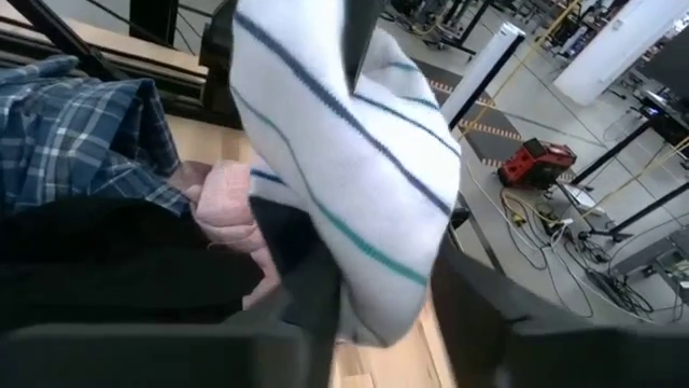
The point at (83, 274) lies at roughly 9.8 in from the camera.
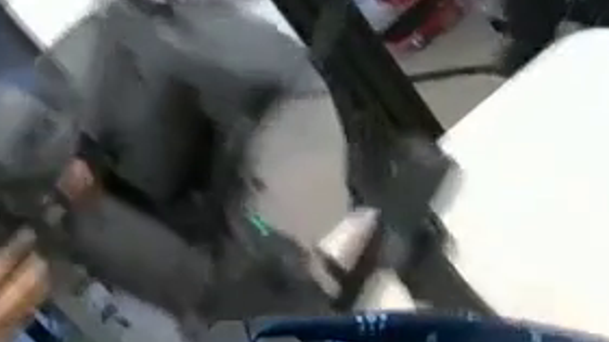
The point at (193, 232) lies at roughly 11.8 in from the camera.
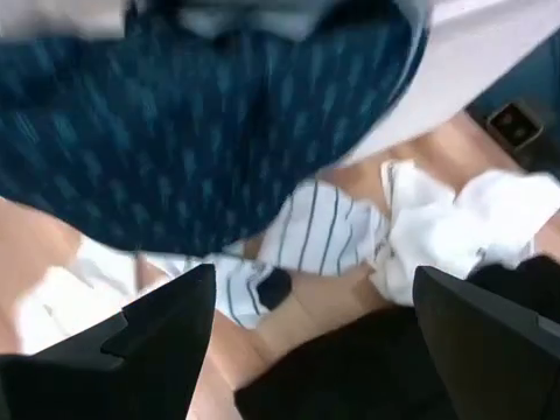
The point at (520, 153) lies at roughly 15.2 in from the camera.
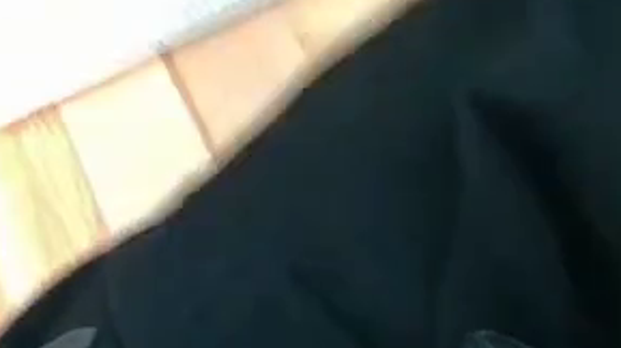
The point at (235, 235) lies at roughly 8.8 in from the camera.
